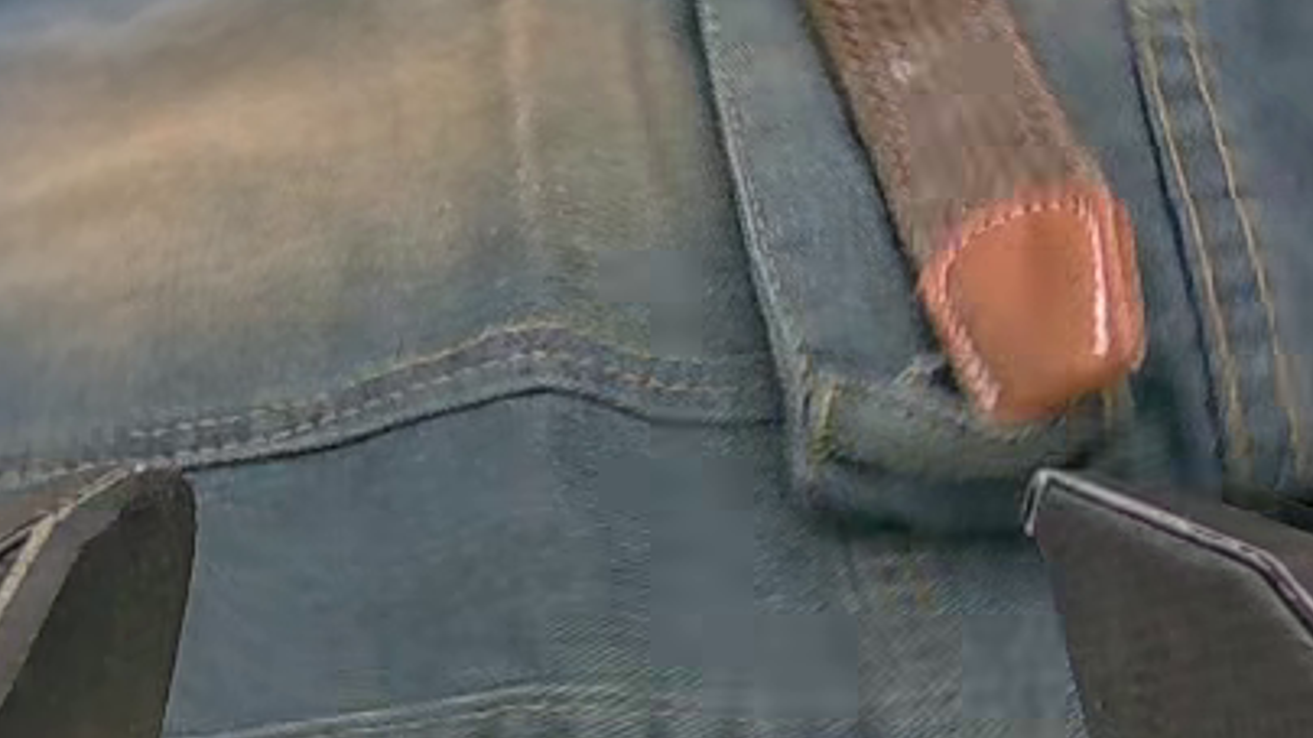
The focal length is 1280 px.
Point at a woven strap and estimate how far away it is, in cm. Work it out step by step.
Pixel: (1012, 229)
Edges: (843, 92), (1015, 23)
Apparent size = sqrt((1015 - 843)^2 + (92 - 23)^2) = 185 px
Real size ≈ 3.4 cm
Distance = focal length * real size / apparent size = 1280 * 3.4 / 185 = 23.5 cm
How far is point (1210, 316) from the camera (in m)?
0.209
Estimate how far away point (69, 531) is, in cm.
7.8
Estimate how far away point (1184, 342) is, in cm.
21.1
